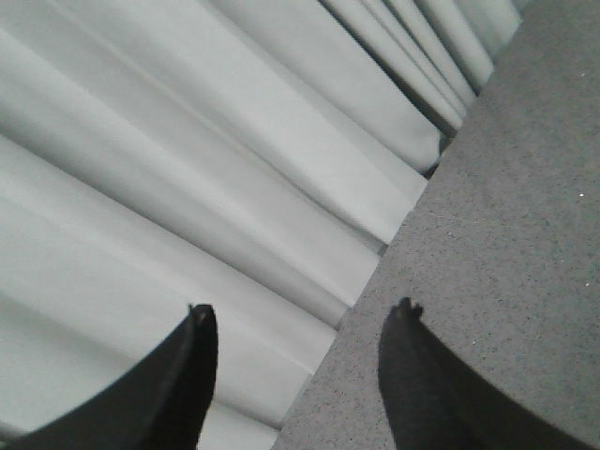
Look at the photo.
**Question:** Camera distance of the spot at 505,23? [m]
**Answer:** 0.86

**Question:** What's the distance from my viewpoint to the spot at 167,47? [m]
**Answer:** 0.53

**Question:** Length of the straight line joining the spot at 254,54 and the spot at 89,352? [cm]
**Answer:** 39

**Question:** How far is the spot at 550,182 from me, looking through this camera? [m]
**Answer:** 0.60

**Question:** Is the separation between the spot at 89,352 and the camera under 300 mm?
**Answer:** No.

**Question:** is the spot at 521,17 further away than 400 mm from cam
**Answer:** Yes.

